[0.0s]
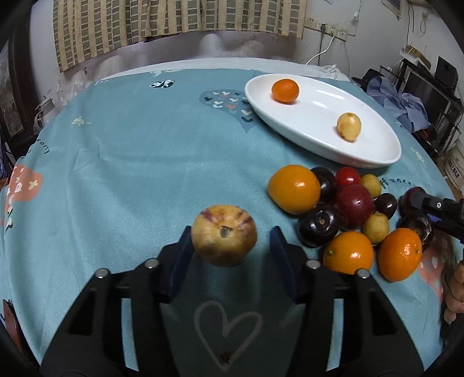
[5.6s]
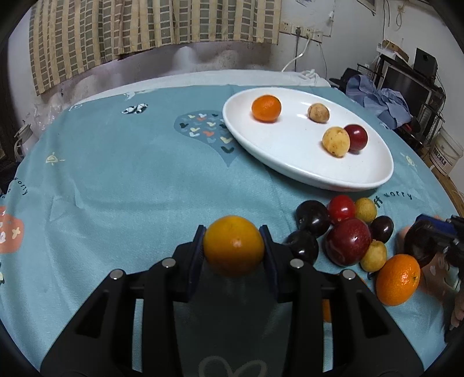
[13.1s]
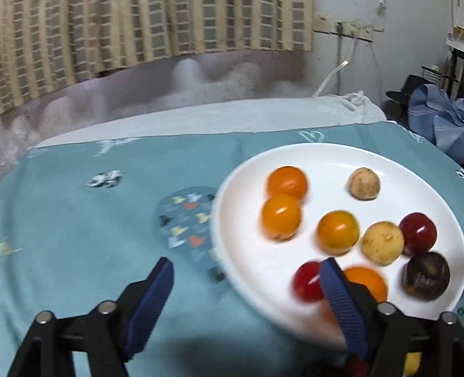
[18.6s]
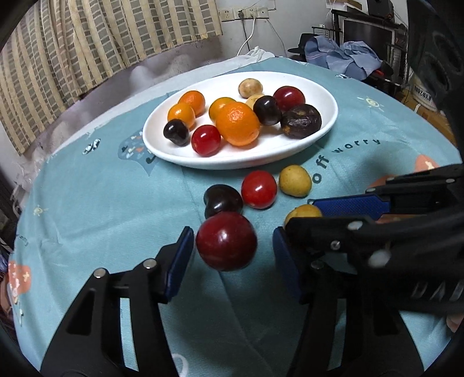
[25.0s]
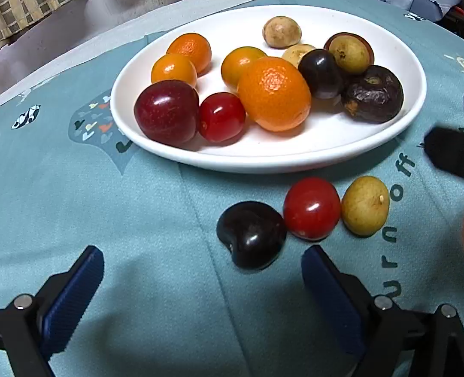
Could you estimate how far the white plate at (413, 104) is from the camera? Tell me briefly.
About 12.7cm from the camera.
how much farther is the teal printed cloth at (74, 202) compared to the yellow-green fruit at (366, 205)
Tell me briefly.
Roughly 5.1cm farther from the camera.
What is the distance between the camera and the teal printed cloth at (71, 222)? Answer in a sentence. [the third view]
Its depth is about 23.9cm.
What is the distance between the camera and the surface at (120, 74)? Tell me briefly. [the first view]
41.4cm from the camera.
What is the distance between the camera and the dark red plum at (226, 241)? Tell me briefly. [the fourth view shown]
Roughly 9.4cm from the viewpoint.
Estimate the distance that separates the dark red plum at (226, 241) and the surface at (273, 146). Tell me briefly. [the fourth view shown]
Estimated: 11.7cm.
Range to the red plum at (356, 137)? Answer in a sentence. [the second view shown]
Its depth is about 19.1cm.
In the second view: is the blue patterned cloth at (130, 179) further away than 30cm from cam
no
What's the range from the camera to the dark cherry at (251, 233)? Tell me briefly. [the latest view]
11.1cm, roughly.
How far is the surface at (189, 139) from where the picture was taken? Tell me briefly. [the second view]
Close to 21.2cm.
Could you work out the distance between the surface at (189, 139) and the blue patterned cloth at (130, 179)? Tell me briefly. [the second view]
About 8.7cm, straight-line.
